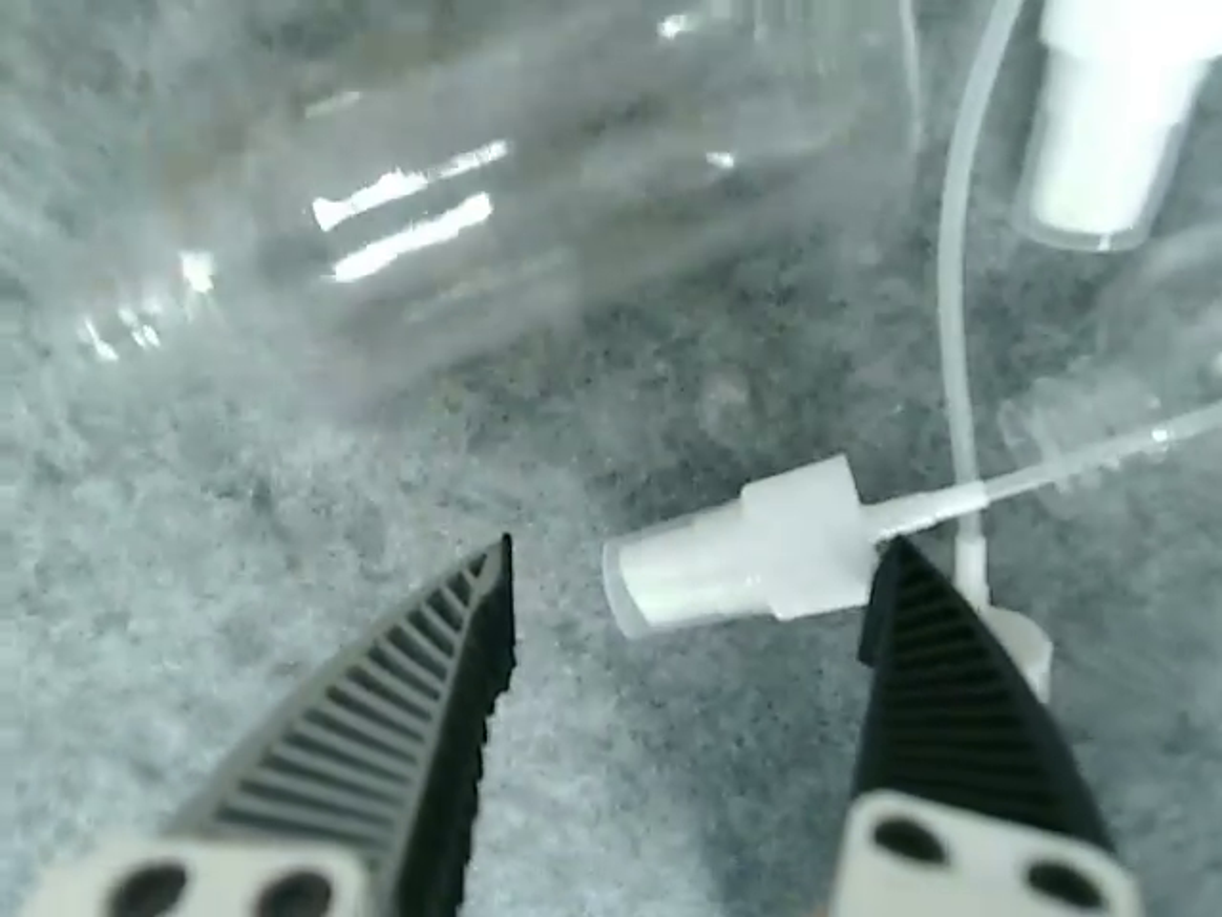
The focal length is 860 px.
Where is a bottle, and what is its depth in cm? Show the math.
Position in the image: (358, 239)
Opposite edges: (61, 337), (903, 31)
Size in pixels = √((903 - 61)² + (337 - 31)²) = 896 px
Physical size ≈ 13.7 cm
Depth = focal length · physical size / size in pixels = 860 · 13.7 / 896 = 13.1 cm
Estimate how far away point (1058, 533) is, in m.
0.140
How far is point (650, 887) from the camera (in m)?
0.168
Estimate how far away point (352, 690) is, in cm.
9.8
